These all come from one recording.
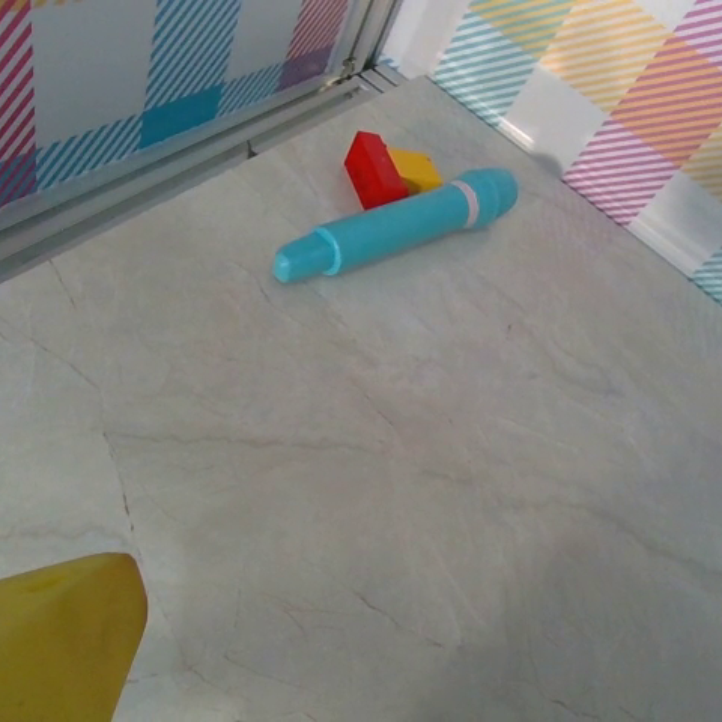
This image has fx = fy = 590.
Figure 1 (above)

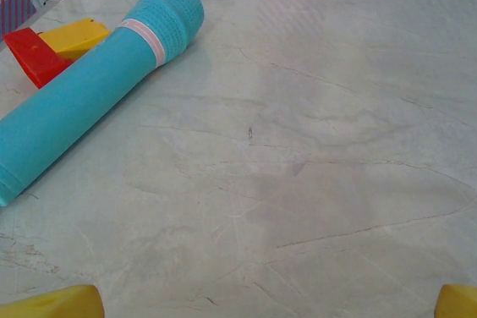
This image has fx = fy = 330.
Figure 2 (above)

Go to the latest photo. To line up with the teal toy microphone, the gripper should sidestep left.
